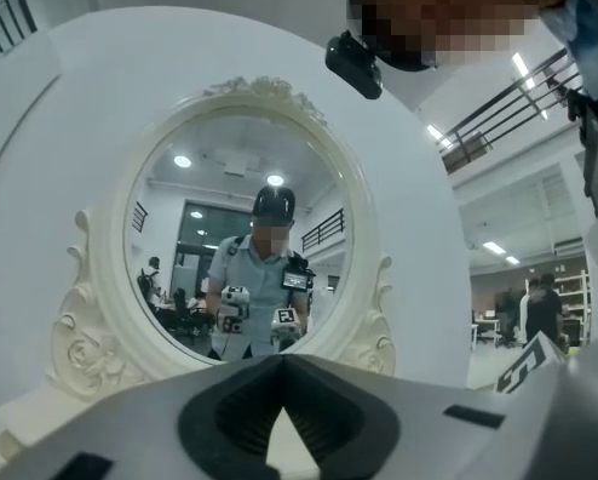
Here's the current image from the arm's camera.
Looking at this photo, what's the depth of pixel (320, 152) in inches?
Depth: 17.2 inches.
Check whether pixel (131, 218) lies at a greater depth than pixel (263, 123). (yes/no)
No
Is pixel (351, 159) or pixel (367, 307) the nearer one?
Going with pixel (367, 307).
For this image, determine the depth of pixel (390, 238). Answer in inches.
It's 16.2 inches away.
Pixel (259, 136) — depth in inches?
The depth is 15.3 inches.
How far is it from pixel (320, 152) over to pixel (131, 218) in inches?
It comes to 16.7 inches.
